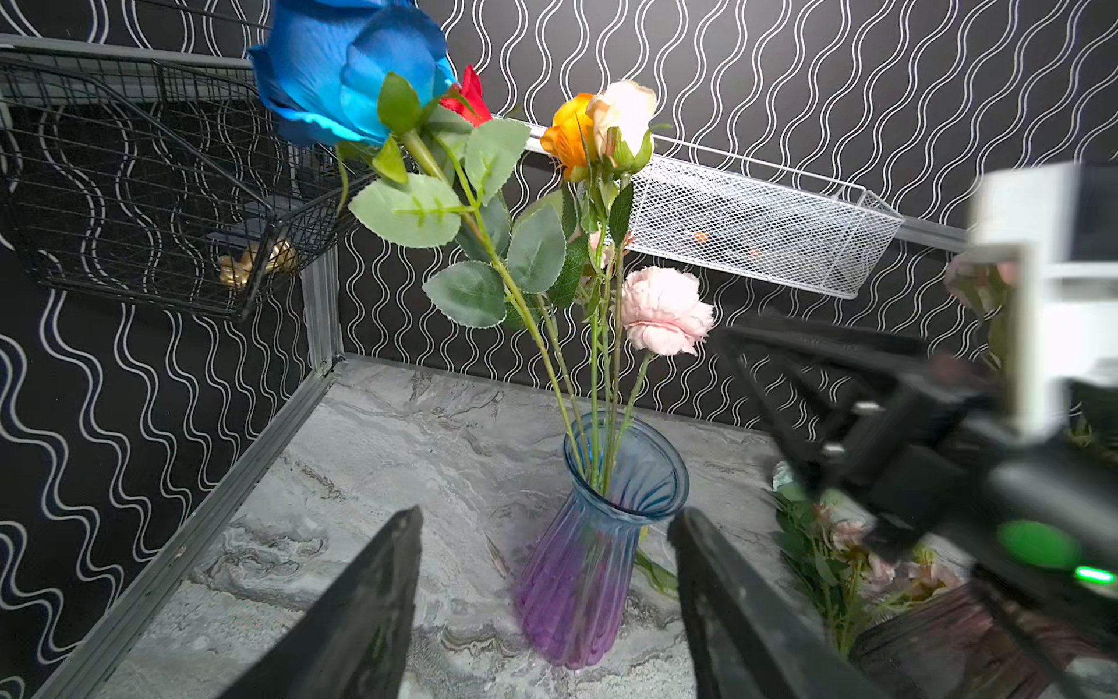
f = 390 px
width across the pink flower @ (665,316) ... 6.8 centimetres
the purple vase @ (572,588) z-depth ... 33.1 centimetres
